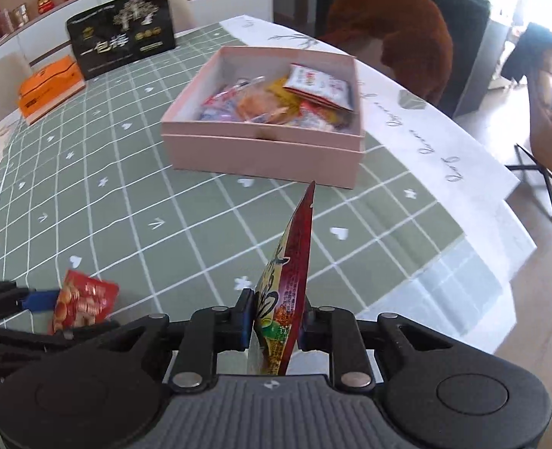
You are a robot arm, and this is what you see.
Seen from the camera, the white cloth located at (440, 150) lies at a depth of 32 centimetres.
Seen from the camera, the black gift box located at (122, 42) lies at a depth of 46 centimetres.
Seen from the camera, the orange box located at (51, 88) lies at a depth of 39 centimetres.
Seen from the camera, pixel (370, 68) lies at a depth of 42 centimetres.
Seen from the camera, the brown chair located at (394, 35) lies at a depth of 72 centimetres.
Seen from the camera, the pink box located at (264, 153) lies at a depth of 26 centimetres.
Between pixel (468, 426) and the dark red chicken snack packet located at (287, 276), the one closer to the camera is pixel (468, 426).
